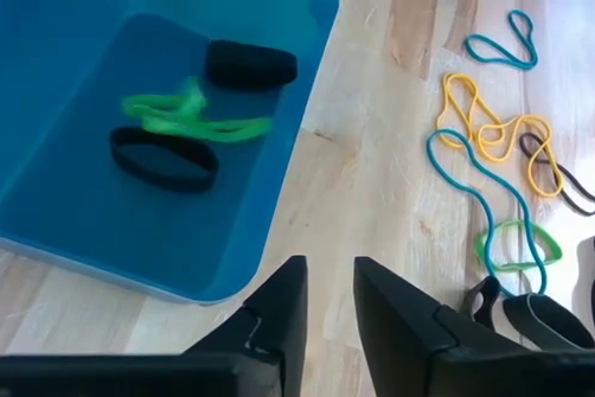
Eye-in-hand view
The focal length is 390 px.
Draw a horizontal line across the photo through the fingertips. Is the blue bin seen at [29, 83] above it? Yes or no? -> Yes.
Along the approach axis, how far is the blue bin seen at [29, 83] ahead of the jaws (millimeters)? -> Approximately 89 mm.
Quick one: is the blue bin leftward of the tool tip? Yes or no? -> Yes.
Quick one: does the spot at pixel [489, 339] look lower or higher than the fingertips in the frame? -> The spot at pixel [489, 339] is lower in the frame.
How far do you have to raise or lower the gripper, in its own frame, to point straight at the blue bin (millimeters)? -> 49 mm up relative to the gripper axis.
